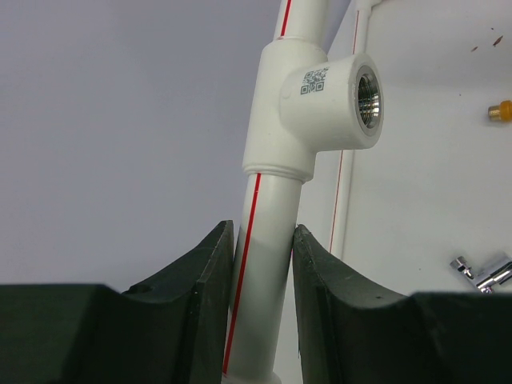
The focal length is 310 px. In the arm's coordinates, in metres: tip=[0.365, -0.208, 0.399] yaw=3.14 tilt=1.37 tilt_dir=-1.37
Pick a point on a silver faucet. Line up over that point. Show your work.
Silver faucet: pixel (497, 272)
Where the gripper would land: (262, 232)
Offset right in the image ≈ 0.030 m
Offset up in the image ≈ 0.018 m (measured in the arm's xy plane; from this camera angle, the point appears below the landing spot)
Image right, in the arm's axes = (cos(yaw), sin(yaw)) = (cos(3.14), sin(3.14)) = (-1.000, 0.002)
Image up, in the arm's axes = (-sin(yaw), cos(yaw)) = (-0.002, -1.000)
Move = offset right × image right + offset up × image up = 0.030 × (-1.000, 0.002) + 0.018 × (-0.002, -1.000) = (-0.030, -0.018) m
Goal = tip + move = (0.365, -0.208) + (-0.030, -0.018) = (0.335, -0.226) m
Distance to move = √((-0.030)² + (-0.018)²) = 0.035 m
Lined up to begin with (within 0.02 m)? 0.035 ≥ 0.02, so no
